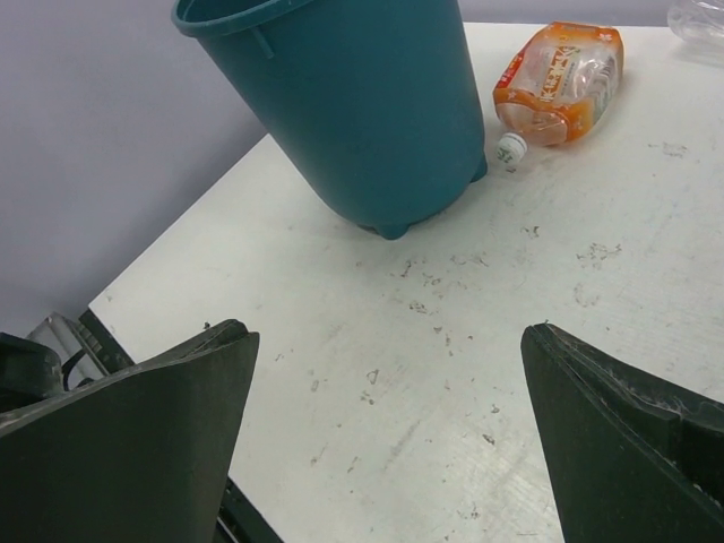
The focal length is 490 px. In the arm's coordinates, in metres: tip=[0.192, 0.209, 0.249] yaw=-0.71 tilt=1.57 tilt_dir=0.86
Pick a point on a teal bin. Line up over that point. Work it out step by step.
Teal bin: at (348, 70)
Going straight down, the gripper lands at: (532, 520)
Offset right in the picture ≈ -0.054 m
Offset up in the picture ≈ 0.277 m
Picture right, in the arm's axes = (cos(yaw), sin(yaw)) = (cos(-0.71), sin(-0.71)) = (0.758, -0.652)
Picture up, in the arm's axes = (-sin(yaw), cos(yaw)) = (0.652, 0.758)
Move = offset right × picture right + offset up × picture up = -0.054 × (0.758, -0.652) + 0.277 × (0.652, 0.758) = (0.140, 0.245) m
Goal = tip + move = (0.192, 0.209) + (0.140, 0.245) = (0.332, 0.454) m
Length of the move = √(0.140² + 0.245²) = 0.282 m
Lined up already (within 0.02 m)? 0.282 ≥ 0.02, so no
